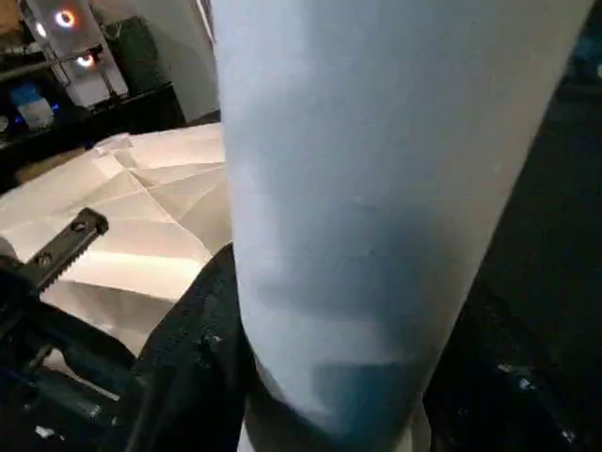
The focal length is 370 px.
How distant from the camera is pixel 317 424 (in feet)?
0.233

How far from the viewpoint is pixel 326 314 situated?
0.195 feet

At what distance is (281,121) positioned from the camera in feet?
0.158

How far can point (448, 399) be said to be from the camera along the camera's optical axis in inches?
2.85

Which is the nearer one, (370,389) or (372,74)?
(372,74)

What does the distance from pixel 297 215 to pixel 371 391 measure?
3.7 centimetres

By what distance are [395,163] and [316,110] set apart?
0.039 feet

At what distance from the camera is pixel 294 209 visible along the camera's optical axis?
53 millimetres

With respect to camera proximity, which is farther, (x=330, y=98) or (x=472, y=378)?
(x=472, y=378)

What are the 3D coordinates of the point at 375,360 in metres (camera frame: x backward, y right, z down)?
(-0.063, 0.013, 0.022)

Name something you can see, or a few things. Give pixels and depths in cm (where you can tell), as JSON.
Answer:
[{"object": "tilted leg", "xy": [376, 188], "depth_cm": 4.9}, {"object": "ribbed tabletop", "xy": [141, 207]}]

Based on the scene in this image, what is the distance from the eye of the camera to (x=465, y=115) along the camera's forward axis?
45mm

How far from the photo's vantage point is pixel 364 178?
0.048 metres

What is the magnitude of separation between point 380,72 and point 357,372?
48 millimetres

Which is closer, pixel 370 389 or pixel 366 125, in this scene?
pixel 366 125

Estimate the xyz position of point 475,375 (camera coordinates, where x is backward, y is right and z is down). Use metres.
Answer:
(-0.067, 0.031, 0.026)

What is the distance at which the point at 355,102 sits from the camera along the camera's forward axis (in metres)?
0.044
